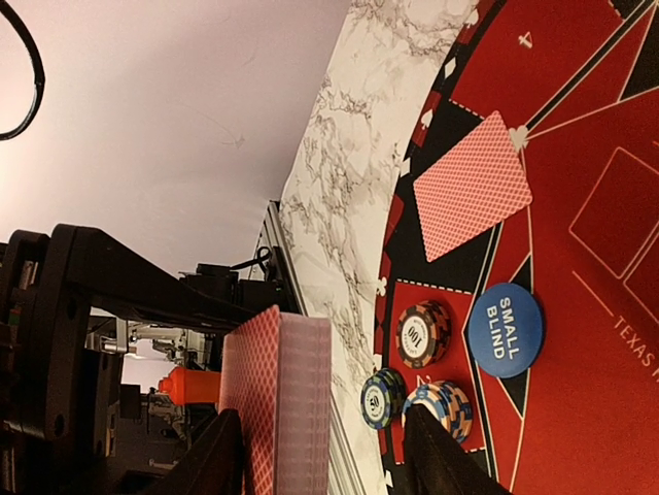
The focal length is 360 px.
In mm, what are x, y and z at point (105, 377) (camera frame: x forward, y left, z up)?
(130, 95, -59)

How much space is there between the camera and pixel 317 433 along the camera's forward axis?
79mm

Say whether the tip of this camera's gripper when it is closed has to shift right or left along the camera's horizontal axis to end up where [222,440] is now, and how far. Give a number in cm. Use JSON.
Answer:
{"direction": "left", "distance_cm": 2.5}

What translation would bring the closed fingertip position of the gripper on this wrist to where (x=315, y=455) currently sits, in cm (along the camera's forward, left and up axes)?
(-1.7, 0.2, 0.1)

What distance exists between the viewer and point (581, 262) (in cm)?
12.8

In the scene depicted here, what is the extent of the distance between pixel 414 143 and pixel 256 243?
1.663 ft

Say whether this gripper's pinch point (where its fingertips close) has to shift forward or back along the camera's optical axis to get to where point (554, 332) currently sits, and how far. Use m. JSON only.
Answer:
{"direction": "forward", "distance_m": 0.042}

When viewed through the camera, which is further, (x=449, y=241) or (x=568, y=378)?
(x=449, y=241)

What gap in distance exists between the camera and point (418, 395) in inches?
7.41

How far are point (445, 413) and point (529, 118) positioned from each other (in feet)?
0.54

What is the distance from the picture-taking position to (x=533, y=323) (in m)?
0.14

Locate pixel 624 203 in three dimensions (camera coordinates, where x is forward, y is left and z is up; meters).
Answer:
(0.110, -0.126, 0.017)

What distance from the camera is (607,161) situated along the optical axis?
0.387 ft

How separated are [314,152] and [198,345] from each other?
3.516 feet

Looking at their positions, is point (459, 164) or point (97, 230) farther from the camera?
point (459, 164)

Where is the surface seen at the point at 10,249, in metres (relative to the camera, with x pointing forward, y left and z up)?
(0.087, 0.104, -0.001)

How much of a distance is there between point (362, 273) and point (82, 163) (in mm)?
530

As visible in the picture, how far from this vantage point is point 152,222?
632mm

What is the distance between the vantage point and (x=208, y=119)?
1.742 ft

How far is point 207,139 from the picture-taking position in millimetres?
554

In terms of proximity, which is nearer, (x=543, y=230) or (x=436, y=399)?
(x=543, y=230)

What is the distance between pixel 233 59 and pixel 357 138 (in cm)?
27.2

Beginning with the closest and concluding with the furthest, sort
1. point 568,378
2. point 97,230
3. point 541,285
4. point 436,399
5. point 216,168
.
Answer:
point 97,230 → point 568,378 → point 541,285 → point 436,399 → point 216,168

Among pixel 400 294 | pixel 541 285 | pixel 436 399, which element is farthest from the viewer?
pixel 400 294

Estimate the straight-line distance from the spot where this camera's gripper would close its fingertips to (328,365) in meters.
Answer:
0.02

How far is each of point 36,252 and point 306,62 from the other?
501 millimetres

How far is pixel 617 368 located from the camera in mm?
103
